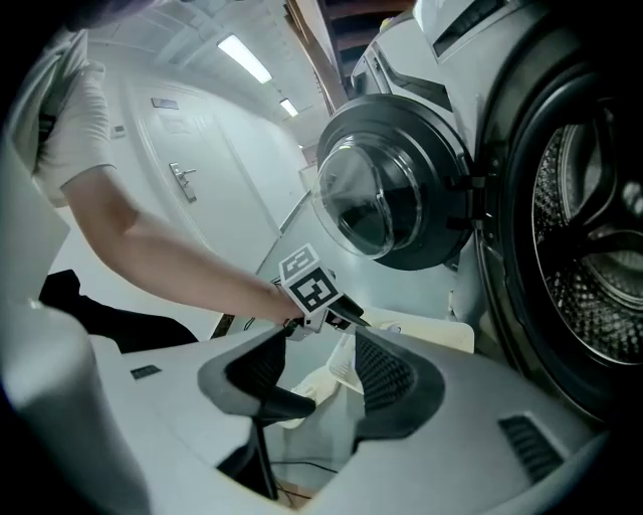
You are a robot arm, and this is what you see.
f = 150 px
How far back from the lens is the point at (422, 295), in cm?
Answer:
58.7
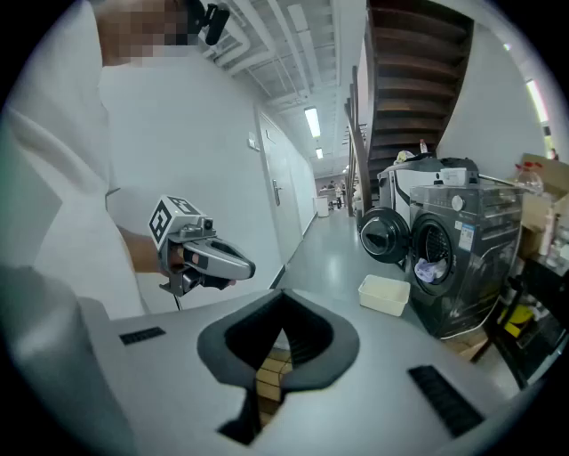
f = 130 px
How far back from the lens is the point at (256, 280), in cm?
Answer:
111.2
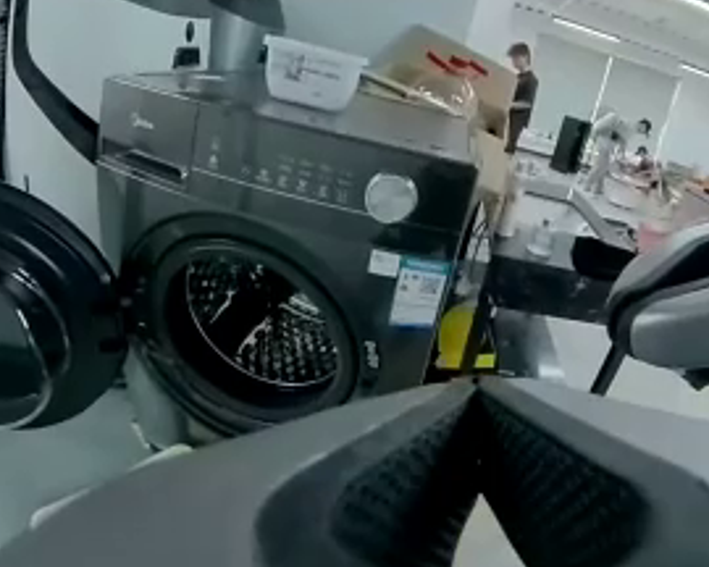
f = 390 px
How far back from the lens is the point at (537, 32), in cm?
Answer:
344.5
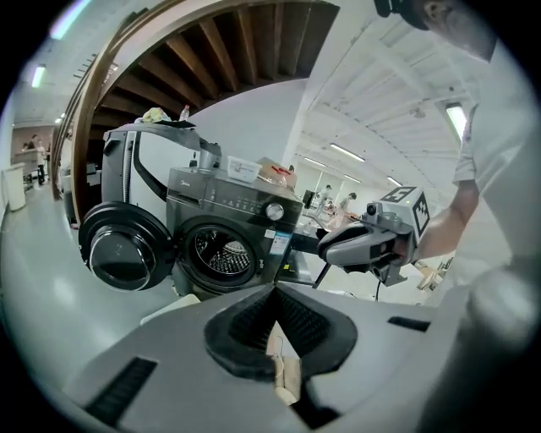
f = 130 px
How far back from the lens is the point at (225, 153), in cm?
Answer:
167.3
